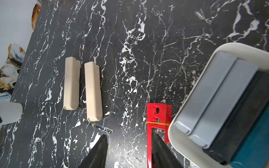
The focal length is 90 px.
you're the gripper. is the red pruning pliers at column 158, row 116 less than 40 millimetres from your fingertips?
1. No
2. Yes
1. No
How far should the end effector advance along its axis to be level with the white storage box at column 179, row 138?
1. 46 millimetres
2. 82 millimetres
1. 46 millimetres
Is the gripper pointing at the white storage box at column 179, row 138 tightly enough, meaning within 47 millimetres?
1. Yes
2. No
2. No
